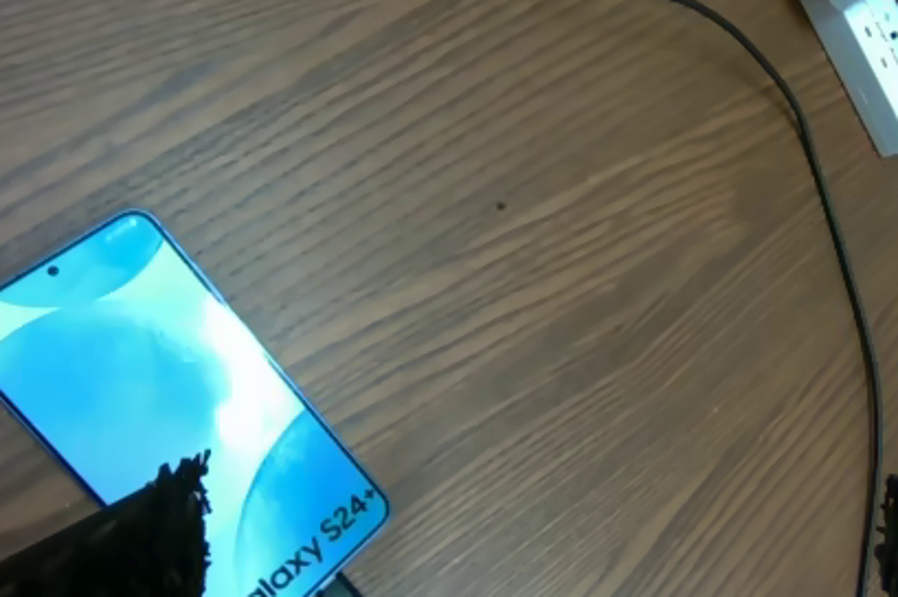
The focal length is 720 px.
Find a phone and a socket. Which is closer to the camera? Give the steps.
Phone: pixel (106, 343), depth ≈ 25.5 cm
Socket: pixel (892, 71), depth ≈ 45.7 cm
Depths: 25.5 < 45.7
Closer: phone
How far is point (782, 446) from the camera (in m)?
0.40
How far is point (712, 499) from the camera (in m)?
0.37
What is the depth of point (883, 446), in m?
0.44
